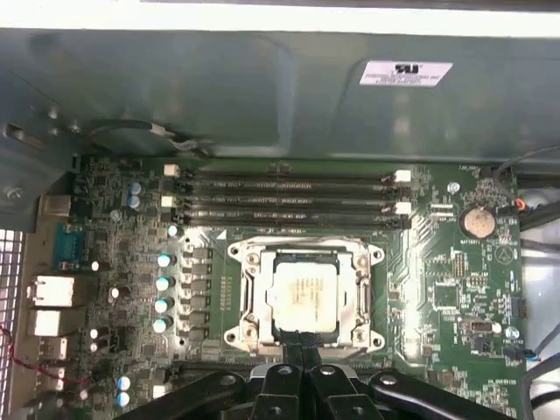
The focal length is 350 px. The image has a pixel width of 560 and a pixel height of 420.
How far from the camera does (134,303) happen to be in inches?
9.06

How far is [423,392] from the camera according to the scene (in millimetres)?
101

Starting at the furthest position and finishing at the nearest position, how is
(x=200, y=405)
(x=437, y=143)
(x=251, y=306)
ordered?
1. (x=251, y=306)
2. (x=437, y=143)
3. (x=200, y=405)

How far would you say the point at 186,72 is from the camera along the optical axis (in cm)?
13.7

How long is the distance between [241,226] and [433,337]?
0.15 meters

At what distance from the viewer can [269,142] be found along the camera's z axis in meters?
0.21

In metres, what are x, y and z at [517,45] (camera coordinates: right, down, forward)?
(0.077, -0.055, 0.111)

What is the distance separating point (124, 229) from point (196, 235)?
50mm

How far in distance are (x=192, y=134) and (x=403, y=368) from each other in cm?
20.0

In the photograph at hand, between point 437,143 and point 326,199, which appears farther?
point 326,199

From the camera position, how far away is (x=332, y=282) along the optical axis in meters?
0.22

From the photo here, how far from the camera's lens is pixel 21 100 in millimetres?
152

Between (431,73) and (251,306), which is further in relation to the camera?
(251,306)

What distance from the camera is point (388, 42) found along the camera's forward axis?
11.1 cm

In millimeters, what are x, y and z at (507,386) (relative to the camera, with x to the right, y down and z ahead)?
(148, 111, 222)

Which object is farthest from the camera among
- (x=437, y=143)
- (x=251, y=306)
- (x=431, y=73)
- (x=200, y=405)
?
(x=251, y=306)

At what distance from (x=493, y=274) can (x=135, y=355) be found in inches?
9.62

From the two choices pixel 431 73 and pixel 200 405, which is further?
pixel 431 73

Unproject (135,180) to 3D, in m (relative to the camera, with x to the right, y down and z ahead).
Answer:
(-0.100, -0.024, 0.240)

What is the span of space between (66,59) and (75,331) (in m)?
0.17

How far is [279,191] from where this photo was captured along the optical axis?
0.776 feet

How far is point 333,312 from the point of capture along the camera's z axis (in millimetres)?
220

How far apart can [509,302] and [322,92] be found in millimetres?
192
